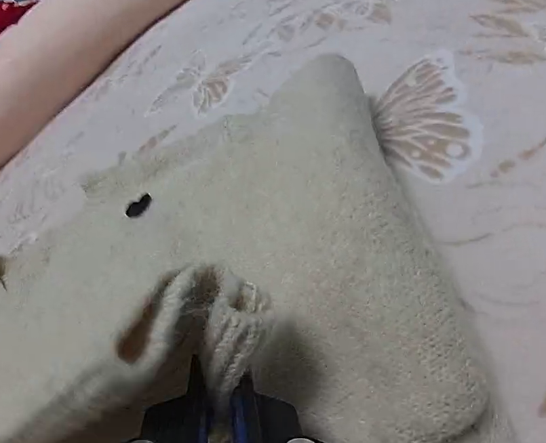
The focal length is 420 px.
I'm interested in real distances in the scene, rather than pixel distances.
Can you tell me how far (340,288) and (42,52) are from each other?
26.78 inches

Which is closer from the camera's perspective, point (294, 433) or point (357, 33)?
point (294, 433)

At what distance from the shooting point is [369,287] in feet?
0.392

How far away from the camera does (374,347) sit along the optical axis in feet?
0.362

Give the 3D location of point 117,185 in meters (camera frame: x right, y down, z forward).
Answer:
(-0.114, -0.028, 0.296)

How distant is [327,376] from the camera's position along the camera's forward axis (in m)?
0.116

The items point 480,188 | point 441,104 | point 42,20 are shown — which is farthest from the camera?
point 42,20

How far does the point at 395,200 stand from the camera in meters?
0.135

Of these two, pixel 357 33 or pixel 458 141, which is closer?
pixel 458 141

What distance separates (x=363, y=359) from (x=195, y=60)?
15.00 inches

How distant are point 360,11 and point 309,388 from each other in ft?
0.997

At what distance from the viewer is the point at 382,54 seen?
255 millimetres

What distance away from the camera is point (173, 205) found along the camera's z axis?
0.240 m

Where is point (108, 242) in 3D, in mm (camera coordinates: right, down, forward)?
(-105, 12, 256)

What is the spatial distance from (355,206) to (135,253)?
0.472 feet

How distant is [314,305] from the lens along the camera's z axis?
0.128 metres

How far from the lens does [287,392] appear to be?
0.388ft

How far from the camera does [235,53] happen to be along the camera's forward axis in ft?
1.220

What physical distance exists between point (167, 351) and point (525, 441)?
0.351 feet

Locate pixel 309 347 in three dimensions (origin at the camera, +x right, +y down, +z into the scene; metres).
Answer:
(0.011, 0.038, 0.122)

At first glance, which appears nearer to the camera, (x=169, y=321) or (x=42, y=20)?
(x=169, y=321)

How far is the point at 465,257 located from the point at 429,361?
0.057 m

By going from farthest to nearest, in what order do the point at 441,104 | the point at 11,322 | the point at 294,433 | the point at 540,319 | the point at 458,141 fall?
the point at 11,322 → the point at 441,104 → the point at 458,141 → the point at 540,319 → the point at 294,433
